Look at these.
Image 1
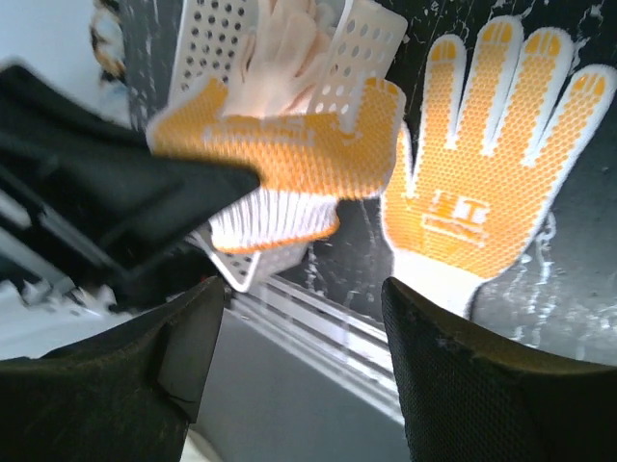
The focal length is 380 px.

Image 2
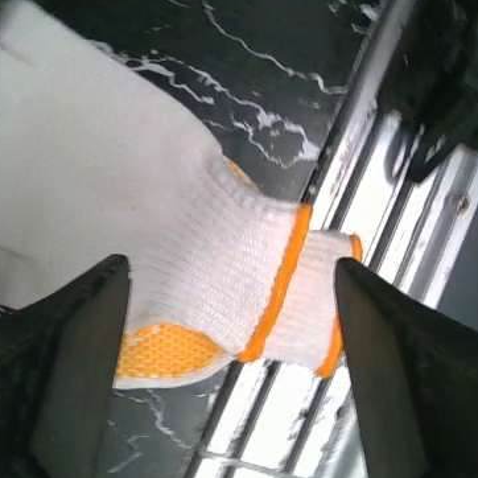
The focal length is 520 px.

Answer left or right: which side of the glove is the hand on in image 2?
Right.
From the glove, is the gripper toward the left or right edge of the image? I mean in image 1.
Left.
